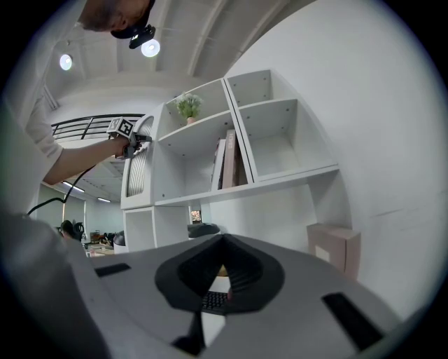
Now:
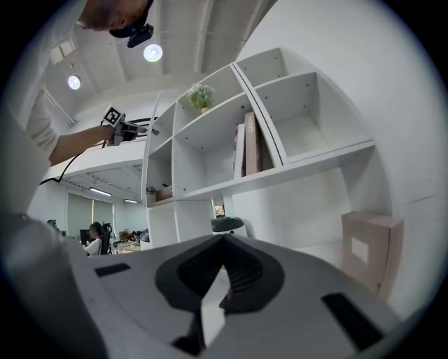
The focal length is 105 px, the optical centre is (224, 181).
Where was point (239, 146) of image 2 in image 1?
[219, 160]
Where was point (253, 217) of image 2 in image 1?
[228, 223]
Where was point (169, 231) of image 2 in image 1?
[146, 236]
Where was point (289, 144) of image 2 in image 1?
[264, 161]
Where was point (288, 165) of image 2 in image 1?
[258, 182]
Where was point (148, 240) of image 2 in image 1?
[122, 244]
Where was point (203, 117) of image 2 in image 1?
[188, 128]
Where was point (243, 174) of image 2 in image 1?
[219, 187]
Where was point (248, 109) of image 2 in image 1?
[230, 126]
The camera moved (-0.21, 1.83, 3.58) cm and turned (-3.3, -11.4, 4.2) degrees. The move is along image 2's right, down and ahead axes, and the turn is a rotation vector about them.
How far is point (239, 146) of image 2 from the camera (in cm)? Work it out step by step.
Match in image 1: (219, 160)
Lens distortion: small
With the camera's turn undone = (219, 160) rotated by (3.3, 11.4, -4.2) degrees = (238, 153)
Parallax in y = 153 - 146 = 7 px, too small to triangulate
Depth by eye ~ 37.7 cm
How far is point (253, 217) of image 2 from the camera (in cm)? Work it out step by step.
Match in image 1: (228, 223)
Lens distortion: small
With the camera's turn undone = (228, 223) rotated by (3.3, 11.4, -4.2) degrees = (252, 216)
Parallax in x = 252 - 253 = -1 px, too small to triangulate
Depth by eye ~ 128.9 cm
